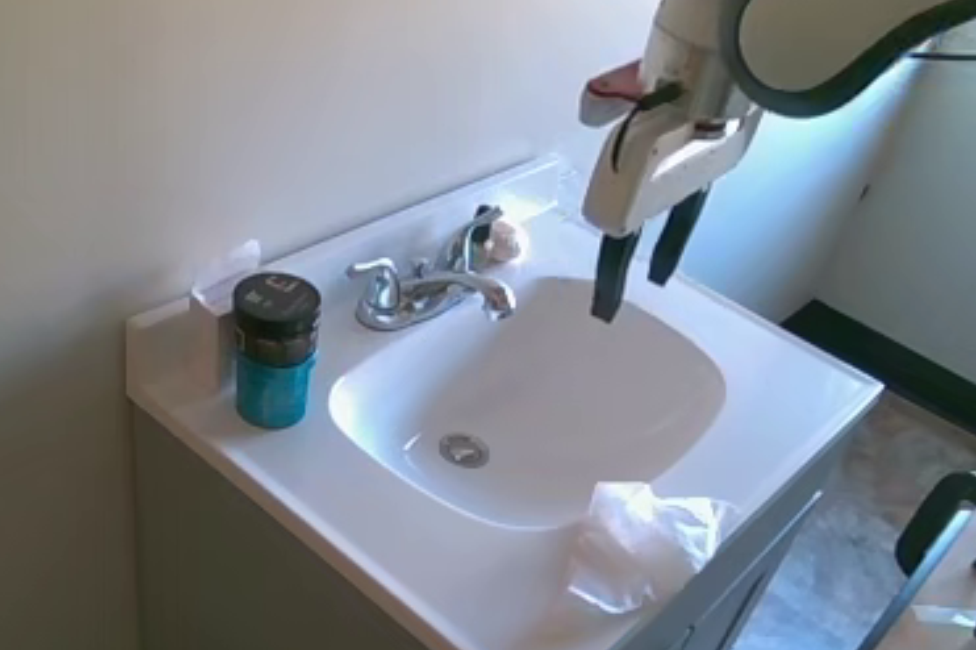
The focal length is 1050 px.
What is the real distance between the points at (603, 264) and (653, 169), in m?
0.10
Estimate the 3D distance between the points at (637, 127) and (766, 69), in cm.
12.1
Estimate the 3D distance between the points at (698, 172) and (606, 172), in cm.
10.8
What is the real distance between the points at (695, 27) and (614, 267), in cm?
17.8
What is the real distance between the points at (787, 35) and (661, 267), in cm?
31.8
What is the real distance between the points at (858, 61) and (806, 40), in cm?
3.0
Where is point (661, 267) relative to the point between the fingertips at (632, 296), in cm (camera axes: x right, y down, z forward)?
2.8, -2.7, 1.5
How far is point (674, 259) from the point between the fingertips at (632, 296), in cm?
4.8
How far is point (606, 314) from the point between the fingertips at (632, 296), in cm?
4.8
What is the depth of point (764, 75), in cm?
59.6
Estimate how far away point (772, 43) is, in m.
0.58
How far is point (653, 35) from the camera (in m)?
0.72
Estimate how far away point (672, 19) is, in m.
0.70
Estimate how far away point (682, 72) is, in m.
0.71
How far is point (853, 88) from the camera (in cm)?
58.1
